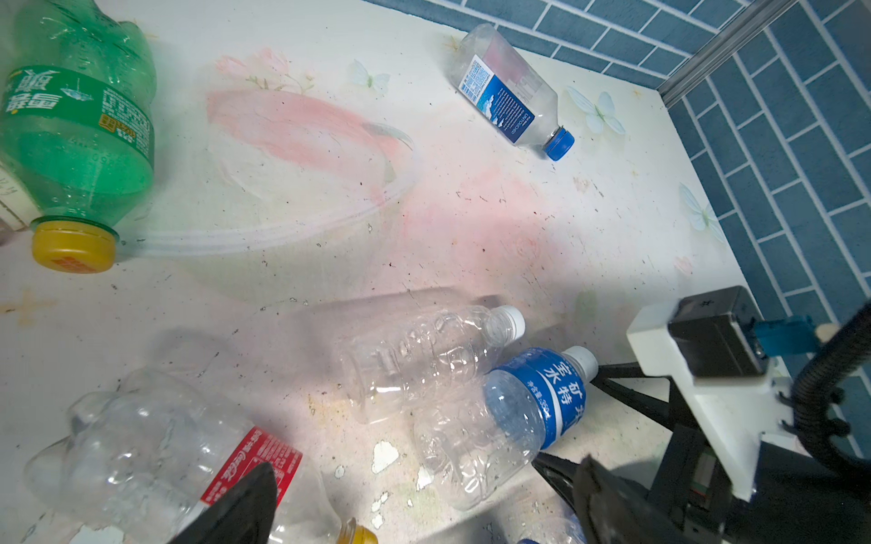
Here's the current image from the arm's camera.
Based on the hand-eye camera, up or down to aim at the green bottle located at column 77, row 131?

up

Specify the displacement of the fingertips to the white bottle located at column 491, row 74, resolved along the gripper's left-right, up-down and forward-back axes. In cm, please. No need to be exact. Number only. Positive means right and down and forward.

8, -14, 34

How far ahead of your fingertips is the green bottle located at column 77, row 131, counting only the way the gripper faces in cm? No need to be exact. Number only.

12

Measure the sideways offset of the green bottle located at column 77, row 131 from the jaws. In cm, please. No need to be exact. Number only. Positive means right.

-18

